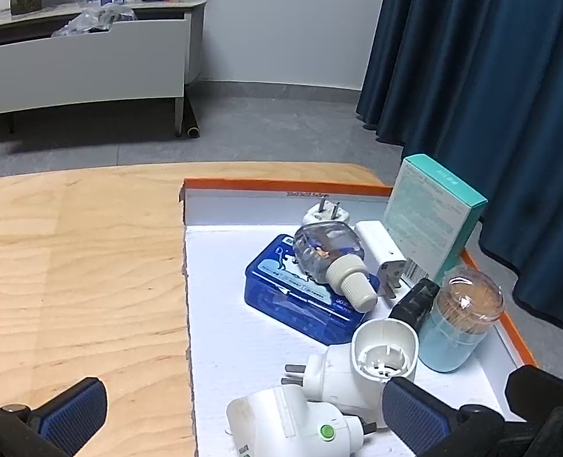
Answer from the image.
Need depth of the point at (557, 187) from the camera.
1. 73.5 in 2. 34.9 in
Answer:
2
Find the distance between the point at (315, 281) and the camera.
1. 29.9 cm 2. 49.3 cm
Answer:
1
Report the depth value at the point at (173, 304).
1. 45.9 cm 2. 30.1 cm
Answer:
2
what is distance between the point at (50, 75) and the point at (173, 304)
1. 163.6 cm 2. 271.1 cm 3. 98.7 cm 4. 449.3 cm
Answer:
3
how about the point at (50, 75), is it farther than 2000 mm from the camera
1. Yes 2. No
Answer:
2
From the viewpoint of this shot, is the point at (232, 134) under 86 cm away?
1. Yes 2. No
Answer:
2
